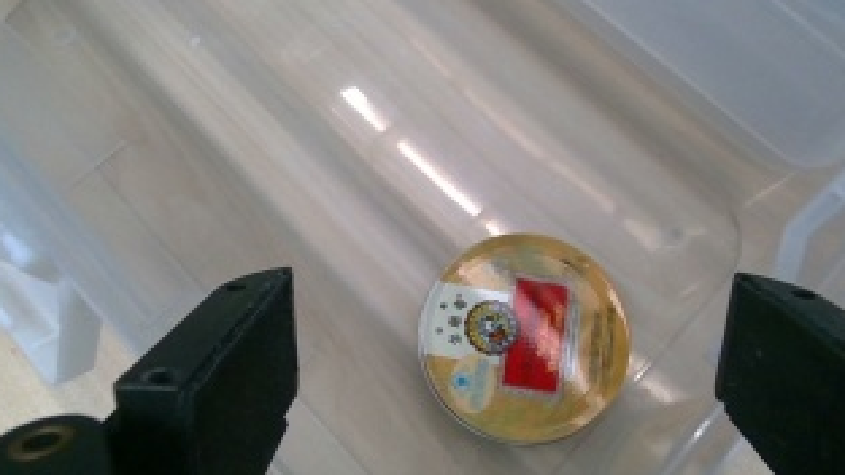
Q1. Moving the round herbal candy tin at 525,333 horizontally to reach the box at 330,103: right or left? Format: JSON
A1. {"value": "left"}

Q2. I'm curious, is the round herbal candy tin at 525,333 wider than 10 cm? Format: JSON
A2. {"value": false}

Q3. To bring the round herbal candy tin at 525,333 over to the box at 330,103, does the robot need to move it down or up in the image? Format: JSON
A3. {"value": "up"}

